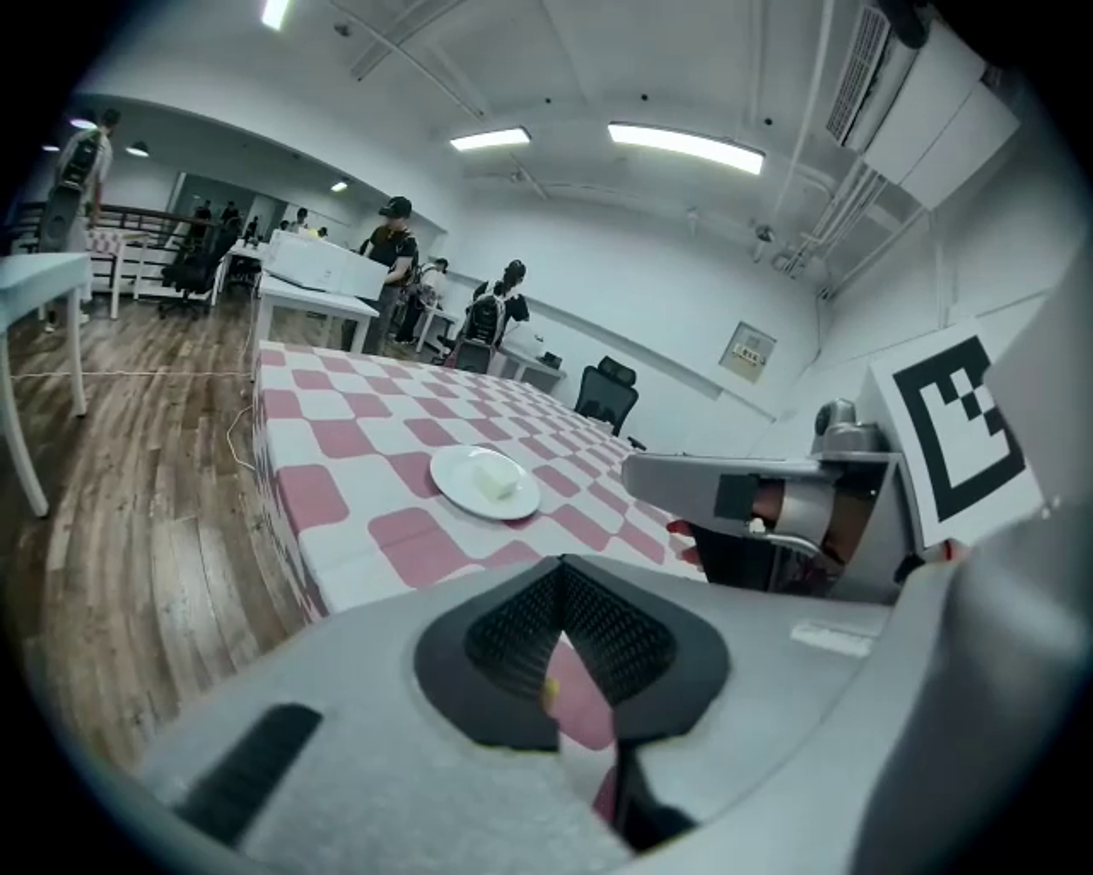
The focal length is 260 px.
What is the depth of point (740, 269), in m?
2.242
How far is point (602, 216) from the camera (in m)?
2.823
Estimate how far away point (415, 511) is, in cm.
23.7
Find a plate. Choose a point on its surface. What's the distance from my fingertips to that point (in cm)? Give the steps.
Where the fingertips would meet: at (569, 552), depth ~ 11.0 cm
Plate: at (458, 484), depth ~ 30.2 cm
Ahead = object depth - fingertip depth = 30.2 - 11.0 = 19.2 cm
Right of the fingertips ~ -12.2 cm
Down from the fingertips ~ 0.8 cm
Total distance = sqrt(ahead**2 + right**2 + down**2) = sqrt(19.2**2 + (-12.2)**2 + 0.8**2) = 22.8 cm
